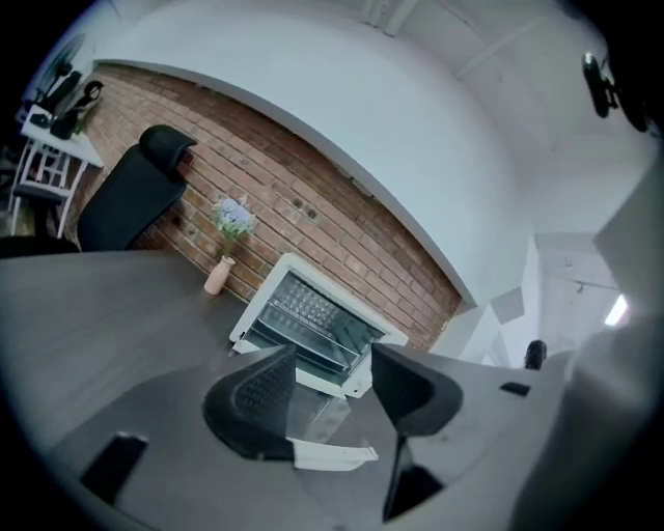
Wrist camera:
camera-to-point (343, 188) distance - 24.7 in.
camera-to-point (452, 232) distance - 24.7 in.
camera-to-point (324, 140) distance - 18.8 in.
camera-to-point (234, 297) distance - 21.3 in.
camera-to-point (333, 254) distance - 25.5 in.
